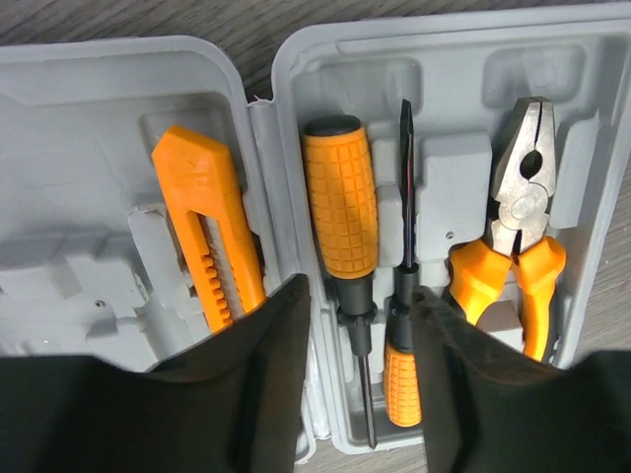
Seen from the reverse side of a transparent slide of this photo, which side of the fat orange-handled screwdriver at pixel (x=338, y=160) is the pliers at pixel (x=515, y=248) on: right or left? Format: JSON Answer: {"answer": "left"}
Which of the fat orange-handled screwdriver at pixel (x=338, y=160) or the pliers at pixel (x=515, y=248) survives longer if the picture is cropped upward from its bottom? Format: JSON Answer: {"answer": "the fat orange-handled screwdriver"}
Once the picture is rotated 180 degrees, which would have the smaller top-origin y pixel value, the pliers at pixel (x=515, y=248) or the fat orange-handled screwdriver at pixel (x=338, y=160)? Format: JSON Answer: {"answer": "the pliers"}
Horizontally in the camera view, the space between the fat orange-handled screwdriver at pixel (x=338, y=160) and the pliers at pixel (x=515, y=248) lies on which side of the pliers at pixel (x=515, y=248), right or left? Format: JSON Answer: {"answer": "left"}
